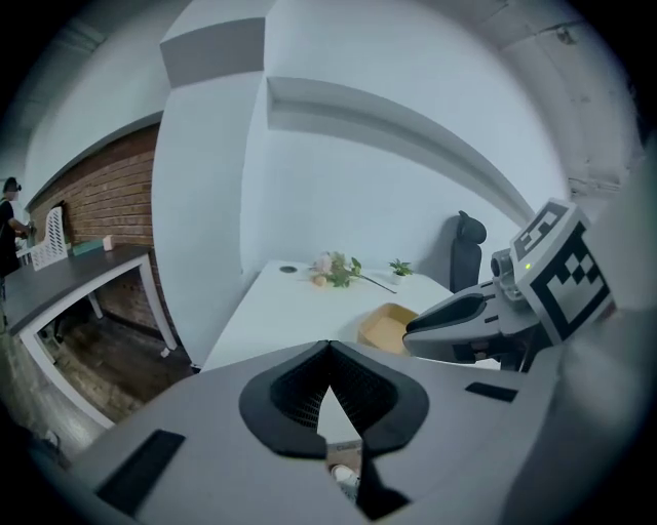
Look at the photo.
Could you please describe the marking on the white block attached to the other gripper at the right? It has black and white square patterns that look like fiducial markers.
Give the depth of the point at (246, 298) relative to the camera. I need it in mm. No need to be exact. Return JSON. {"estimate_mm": 366}
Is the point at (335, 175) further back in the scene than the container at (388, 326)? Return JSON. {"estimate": true}
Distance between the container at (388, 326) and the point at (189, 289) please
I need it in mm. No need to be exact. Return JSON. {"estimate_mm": 732}
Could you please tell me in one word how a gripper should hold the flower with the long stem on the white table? Gently
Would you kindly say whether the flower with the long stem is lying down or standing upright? The long-stemmed flower is lying down on the white table.
